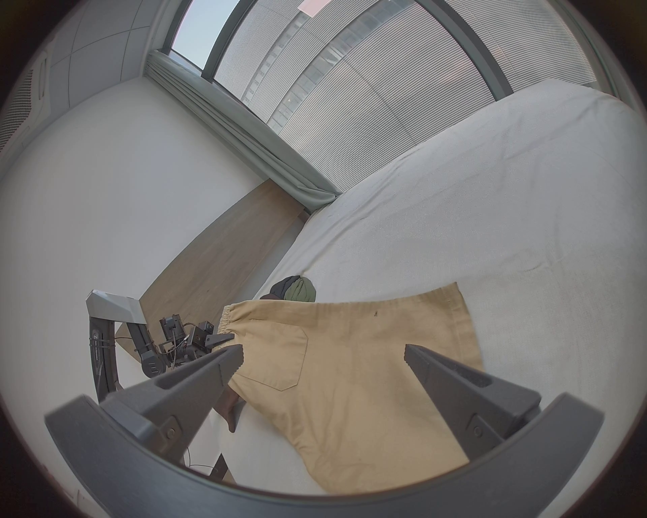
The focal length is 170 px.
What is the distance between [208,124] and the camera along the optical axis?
1.042 metres

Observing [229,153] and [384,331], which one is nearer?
[384,331]

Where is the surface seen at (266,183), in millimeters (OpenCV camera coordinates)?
(-445, -611, 1287)

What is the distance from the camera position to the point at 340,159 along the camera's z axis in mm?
1136

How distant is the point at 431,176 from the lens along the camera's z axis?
46.6 centimetres

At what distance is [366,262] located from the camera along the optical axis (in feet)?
1.392

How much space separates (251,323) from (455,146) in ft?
2.790

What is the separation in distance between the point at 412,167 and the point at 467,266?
1.944ft

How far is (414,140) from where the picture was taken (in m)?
0.883

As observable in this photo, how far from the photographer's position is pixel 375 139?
0.968 meters

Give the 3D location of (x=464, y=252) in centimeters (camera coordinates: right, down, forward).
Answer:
(22.6, -1.3, 23.2)

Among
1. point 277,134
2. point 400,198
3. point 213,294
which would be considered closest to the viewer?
point 400,198

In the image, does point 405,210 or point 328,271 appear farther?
point 328,271

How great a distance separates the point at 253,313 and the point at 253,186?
47.94 inches

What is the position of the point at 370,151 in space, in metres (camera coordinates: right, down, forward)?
(0.323, -0.725, 1.032)

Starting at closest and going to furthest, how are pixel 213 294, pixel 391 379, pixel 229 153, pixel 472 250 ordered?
pixel 391 379 < pixel 472 250 < pixel 213 294 < pixel 229 153

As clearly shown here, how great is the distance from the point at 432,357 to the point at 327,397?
225mm

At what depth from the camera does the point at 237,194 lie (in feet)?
3.779

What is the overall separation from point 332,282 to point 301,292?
0.341 ft

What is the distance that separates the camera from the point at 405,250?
0.345 meters

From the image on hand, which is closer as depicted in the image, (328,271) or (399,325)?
(399,325)

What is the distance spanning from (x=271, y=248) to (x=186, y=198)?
2.159 ft

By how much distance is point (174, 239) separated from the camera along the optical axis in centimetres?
80.7
